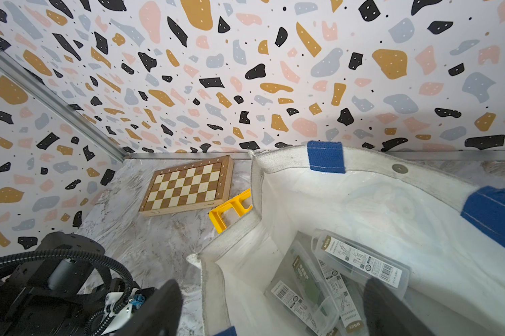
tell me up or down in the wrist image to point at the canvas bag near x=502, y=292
down

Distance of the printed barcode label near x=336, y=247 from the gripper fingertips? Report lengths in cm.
27.9

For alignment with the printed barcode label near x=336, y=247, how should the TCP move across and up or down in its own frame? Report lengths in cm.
right: 9.6 and down: 17.8

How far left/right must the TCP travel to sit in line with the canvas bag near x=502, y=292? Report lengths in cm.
right: 19.0

